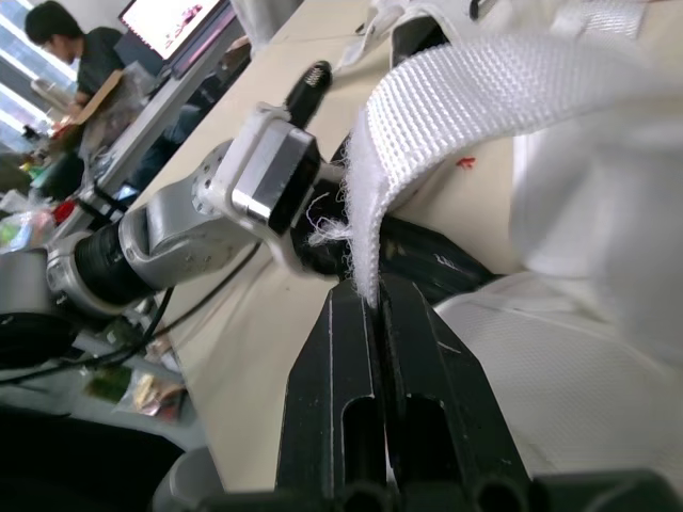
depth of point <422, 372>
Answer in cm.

Approx. 6.4 centimetres.

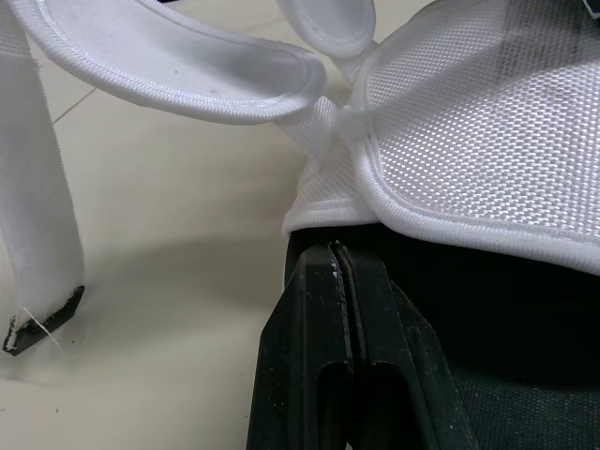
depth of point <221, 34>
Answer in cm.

Approx. 10.9 centimetres.

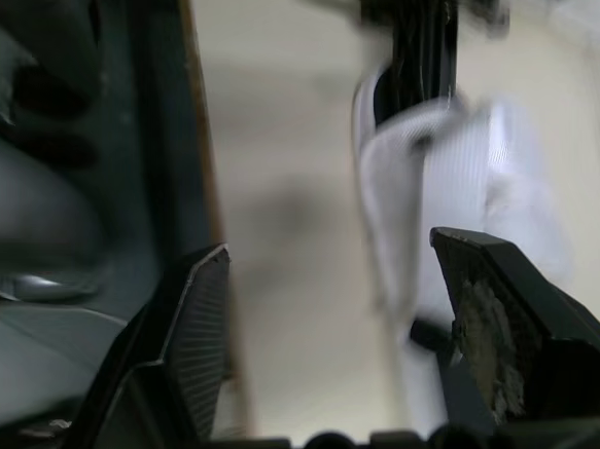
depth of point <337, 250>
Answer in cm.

Approx. 21.7 centimetres.

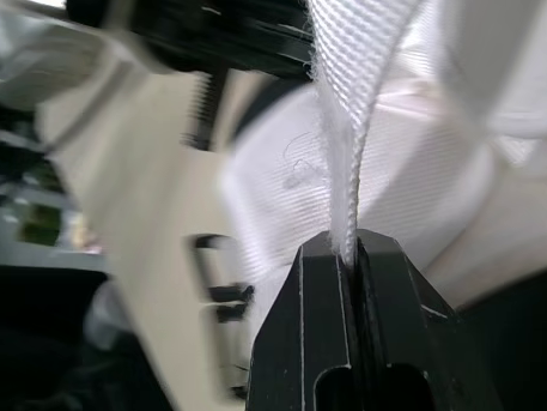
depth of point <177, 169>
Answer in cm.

Approx. 27.9 centimetres.

